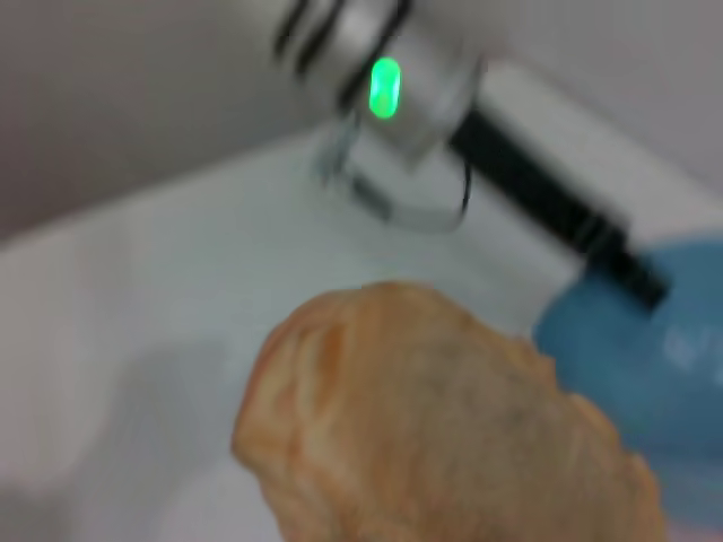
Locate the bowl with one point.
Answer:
(634, 363)

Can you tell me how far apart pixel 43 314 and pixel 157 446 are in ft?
0.580

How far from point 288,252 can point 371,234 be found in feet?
0.230

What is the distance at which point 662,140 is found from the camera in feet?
2.001

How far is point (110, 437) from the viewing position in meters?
0.450

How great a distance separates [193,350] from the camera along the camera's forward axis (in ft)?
1.638

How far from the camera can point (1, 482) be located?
43.1cm

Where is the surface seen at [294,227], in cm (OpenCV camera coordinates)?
(-6.4, -3.9, 58.5)

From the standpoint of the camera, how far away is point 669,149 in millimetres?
598

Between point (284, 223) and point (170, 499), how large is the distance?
0.258m

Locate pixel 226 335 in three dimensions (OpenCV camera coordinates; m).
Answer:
(-0.105, 0.047, 0.505)

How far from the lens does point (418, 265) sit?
1.736 feet

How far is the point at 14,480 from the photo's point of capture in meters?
0.432

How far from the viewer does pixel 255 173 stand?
65.4 centimetres

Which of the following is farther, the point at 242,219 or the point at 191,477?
the point at 242,219

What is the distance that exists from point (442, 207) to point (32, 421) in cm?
34.9
